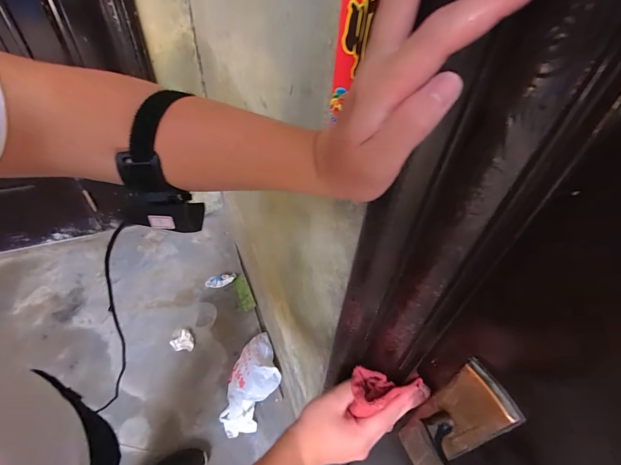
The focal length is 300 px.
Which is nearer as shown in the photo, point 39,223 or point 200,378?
point 200,378

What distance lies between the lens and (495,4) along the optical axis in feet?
0.42

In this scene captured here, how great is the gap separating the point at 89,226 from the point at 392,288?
2.41 metres

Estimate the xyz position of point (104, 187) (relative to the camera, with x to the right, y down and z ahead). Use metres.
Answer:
(-1.368, -0.297, 1.966)

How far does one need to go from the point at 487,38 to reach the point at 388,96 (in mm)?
61

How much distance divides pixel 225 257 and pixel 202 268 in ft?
0.56

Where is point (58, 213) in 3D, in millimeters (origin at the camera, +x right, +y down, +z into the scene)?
(-1705, -130, 2002)

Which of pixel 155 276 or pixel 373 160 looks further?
pixel 155 276

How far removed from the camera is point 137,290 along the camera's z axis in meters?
1.79

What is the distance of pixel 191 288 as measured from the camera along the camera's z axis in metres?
1.82

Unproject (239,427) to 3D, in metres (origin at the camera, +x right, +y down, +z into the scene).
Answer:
(-0.309, 0.849, 1.282)

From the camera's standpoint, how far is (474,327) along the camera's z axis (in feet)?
1.38

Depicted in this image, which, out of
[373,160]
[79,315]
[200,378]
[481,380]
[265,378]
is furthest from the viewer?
[79,315]

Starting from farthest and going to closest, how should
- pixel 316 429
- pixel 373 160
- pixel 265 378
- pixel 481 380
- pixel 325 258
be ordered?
pixel 265 378 > pixel 325 258 > pixel 316 429 > pixel 481 380 > pixel 373 160

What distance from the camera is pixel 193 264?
2.08 metres

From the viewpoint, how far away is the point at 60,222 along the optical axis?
2.01 m

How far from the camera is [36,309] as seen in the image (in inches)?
67.49

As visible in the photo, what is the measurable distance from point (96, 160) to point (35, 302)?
83.42 inches

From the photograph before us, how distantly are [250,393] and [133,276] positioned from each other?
3.659 feet

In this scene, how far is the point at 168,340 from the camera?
5.129 ft

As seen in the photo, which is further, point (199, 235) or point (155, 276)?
point (199, 235)

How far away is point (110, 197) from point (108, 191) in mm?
40

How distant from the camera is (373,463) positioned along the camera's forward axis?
1.08 metres
